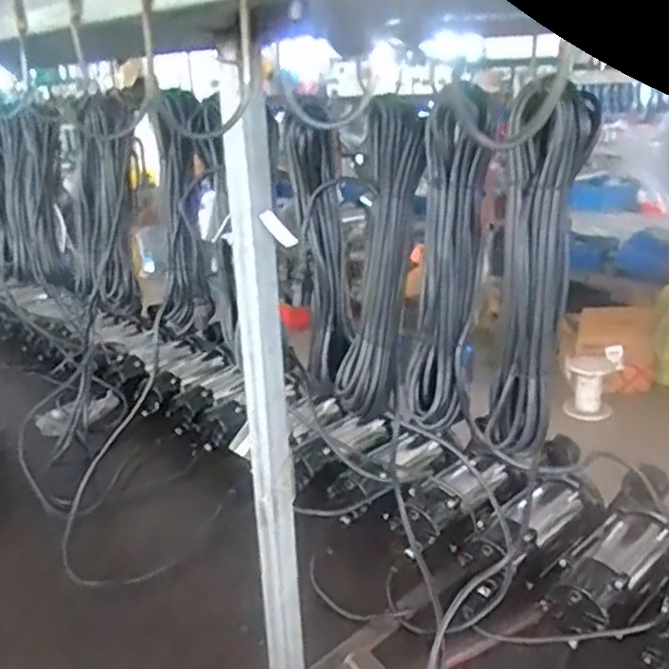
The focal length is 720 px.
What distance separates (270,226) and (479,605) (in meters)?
0.586

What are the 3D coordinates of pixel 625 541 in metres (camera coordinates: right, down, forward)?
(0.398, 0.283, 0.980)

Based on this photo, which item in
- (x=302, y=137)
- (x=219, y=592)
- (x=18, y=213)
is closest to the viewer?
(x=302, y=137)

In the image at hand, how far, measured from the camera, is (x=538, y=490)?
42.49 inches

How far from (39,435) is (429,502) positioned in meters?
0.891

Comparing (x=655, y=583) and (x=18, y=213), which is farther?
(x=18, y=213)

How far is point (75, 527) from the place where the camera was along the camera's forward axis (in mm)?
1138

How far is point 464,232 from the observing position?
728 mm

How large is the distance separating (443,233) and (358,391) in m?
0.212

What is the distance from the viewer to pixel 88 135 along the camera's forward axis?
1183mm

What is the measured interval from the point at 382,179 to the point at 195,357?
993 mm

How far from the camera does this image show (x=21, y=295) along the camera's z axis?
2152 millimetres

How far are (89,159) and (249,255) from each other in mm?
696

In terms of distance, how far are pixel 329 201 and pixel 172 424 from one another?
2.510ft

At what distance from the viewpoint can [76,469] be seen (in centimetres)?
128.5

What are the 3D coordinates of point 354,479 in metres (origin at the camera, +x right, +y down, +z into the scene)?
(0.032, 0.227, 1.128)

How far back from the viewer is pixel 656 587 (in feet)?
3.159

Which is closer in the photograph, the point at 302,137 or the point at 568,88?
the point at 568,88

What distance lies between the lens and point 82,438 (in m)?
1.287

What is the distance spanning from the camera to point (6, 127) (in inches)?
54.21

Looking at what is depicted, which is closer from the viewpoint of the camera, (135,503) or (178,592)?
(178,592)

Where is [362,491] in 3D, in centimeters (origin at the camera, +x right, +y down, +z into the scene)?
(4.3, 24.2, 110.6)

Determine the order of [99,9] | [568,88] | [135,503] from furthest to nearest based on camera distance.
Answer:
1. [135,503]
2. [568,88]
3. [99,9]
